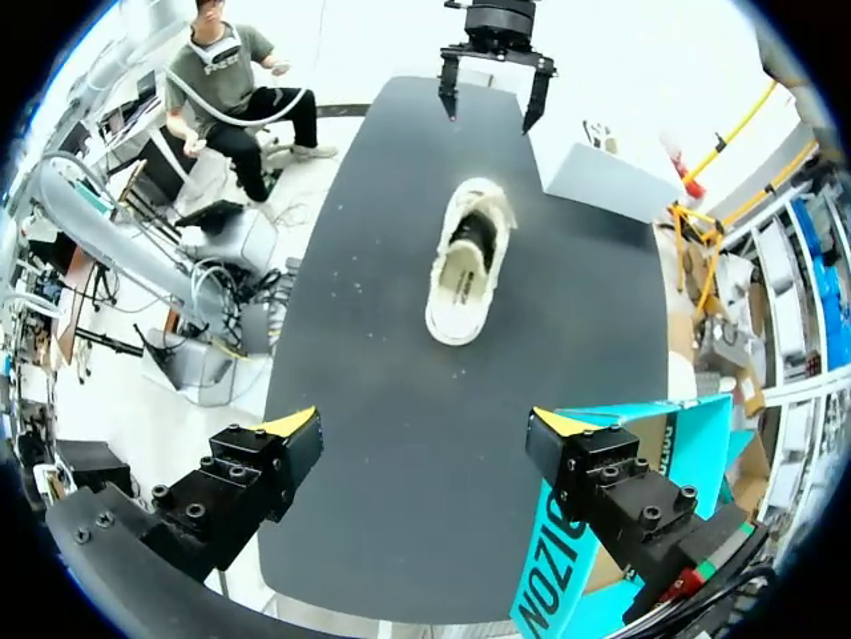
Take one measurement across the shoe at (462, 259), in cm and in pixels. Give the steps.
True size ≈ 7.9 cm
Edges: (438, 252), (499, 272)
Size in pixels = √((499 − 438)² + (272 − 252)²) = 64 px
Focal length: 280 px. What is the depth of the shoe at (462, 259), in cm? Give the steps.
Distance from the camera = focal length × true size / size in pixels = 280 × 7.9 / 64 = 34.6 cm
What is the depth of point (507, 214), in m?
0.35
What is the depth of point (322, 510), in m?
0.30
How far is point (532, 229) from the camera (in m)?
0.44
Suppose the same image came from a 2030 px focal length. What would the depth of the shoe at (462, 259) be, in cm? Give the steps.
Distance from the camera = focal length × true size / size in pixels = 2030 × 7.9 / 64 = 250.6 cm
